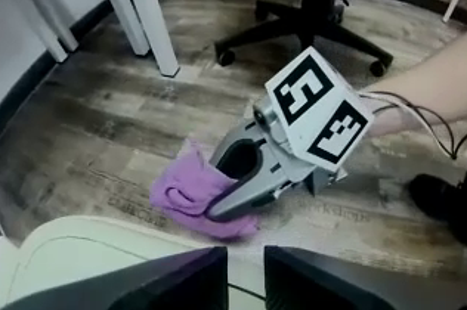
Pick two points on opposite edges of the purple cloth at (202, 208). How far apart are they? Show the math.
Physical span ≈ 7.3 cm
Opposite edges: (187, 226), (230, 177)
Apparent span = sqrt((230 - 187)^2 + (226 - 177)^2) = 65 px
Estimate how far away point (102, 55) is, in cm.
94.7
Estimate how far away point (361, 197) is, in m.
0.539
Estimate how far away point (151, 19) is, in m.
0.616
